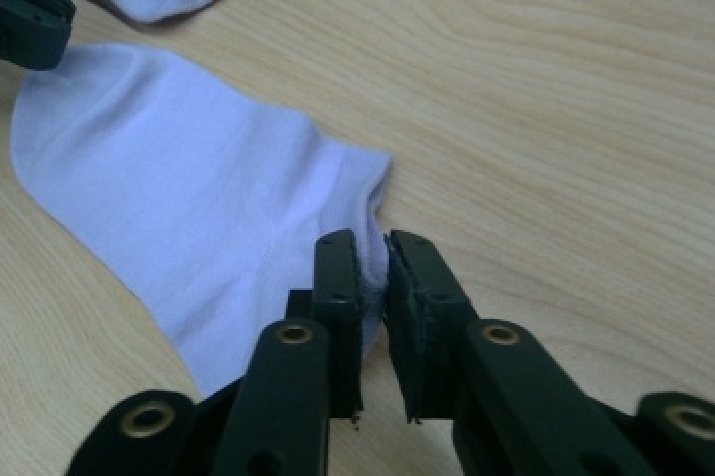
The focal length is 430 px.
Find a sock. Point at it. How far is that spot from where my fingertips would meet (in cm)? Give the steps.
Where the fingertips would meet: at (367, 262), depth ~ 11.2 cm
Sock: at (191, 177), depth ~ 15.6 cm
Forward = object depth - fingertip depth = 15.6 - 11.2 = 4.4 cm
Right of the fingertips ~ -6.0 cm
Down from the fingertips ~ -2.8 cm
Straight-line distance = sqrt(forward**2 + right**2 + down**2) = sqrt(4.4**2 + (-6.0)**2 + (-2.8)**2) = 7.9 cm
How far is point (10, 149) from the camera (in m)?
0.176
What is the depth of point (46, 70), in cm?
17.1
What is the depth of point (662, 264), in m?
0.124
